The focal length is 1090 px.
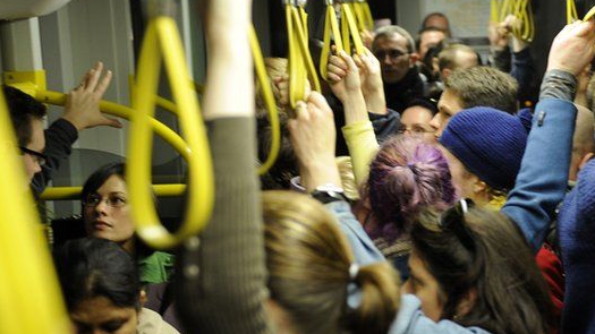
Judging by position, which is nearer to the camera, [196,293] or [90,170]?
[196,293]

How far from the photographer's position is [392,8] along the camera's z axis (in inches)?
476

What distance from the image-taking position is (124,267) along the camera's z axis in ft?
7.07

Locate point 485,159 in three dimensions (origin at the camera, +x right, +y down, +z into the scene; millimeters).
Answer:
(477, -21, 2750)

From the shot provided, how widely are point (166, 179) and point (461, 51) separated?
204cm

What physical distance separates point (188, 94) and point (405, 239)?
4.58 feet

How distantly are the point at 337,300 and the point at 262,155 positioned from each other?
6.12 feet

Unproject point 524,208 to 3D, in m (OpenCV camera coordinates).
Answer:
(0.48, 0.09, 2.27)

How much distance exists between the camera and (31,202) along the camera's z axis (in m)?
2.41

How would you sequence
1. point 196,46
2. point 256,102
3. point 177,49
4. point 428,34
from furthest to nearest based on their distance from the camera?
point 428,34 > point 196,46 > point 256,102 > point 177,49

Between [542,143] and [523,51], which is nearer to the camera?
[542,143]

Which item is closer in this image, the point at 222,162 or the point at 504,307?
the point at 222,162

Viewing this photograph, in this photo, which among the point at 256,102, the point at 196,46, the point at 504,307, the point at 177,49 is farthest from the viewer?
the point at 196,46

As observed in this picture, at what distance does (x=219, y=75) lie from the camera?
111 centimetres

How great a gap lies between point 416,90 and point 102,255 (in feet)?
12.7

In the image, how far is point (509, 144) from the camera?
9.00 ft

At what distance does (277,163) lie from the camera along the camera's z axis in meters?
3.04

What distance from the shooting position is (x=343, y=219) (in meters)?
1.78

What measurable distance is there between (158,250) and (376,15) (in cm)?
924

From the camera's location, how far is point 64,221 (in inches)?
141

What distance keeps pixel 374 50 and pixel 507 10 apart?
215 cm

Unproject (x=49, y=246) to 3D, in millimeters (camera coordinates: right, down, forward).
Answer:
(-621, 201, 2797)

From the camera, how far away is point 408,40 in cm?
578
